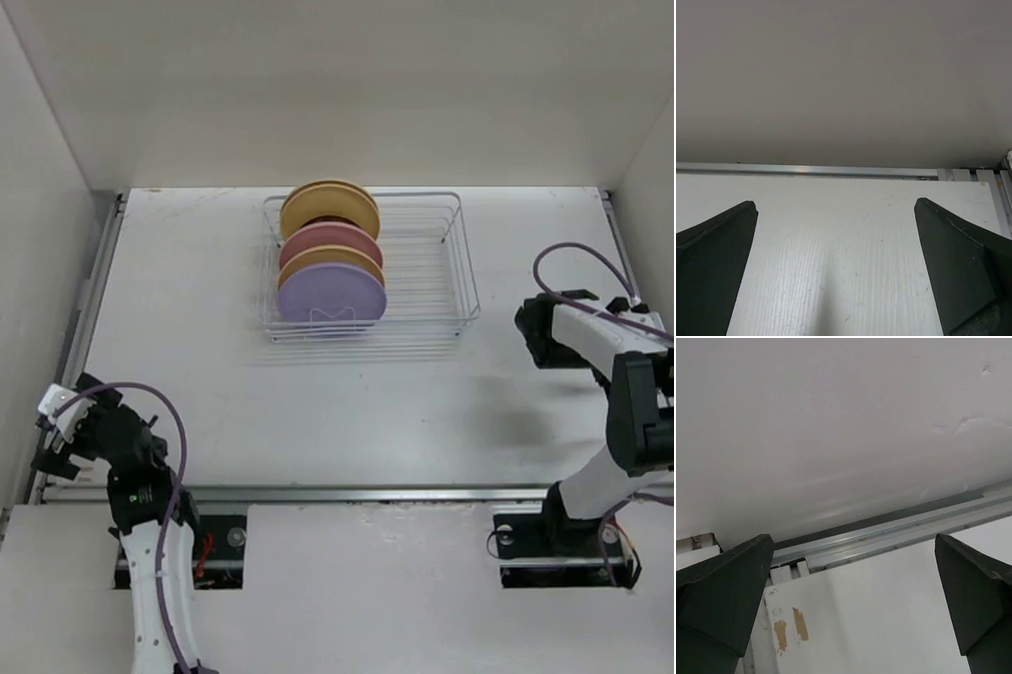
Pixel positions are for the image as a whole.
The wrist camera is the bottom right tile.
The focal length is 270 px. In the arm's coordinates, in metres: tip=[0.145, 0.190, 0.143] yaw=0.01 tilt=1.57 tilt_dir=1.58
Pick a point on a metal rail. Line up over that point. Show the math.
Metal rail: pixel (930, 522)
Where the gripper would land: (839, 621)
Error right in the picture ≈ 0.117 m
Error up in the picture ≈ 0.135 m
Picture right, in the arm's axes = (cos(yaw), sin(yaw)) = (cos(0.01), sin(0.01)) = (1.000, 0.010)
Picture up, in the arm's axes = (-sin(yaw), cos(yaw)) = (-0.010, 1.000)
Move = error right × picture right + error up × picture up = 0.117 × (1.000, 0.010) + 0.135 × (-0.010, 1.000) = (0.116, 0.136) m
Goal = tip + move = (0.145, 0.190) + (0.116, 0.136) = (0.261, 0.326) m
Length of the move = √(0.116² + 0.136²) = 0.179 m
Lined up before the move (within 0.02 m)? 0.179 ≥ 0.02, so no
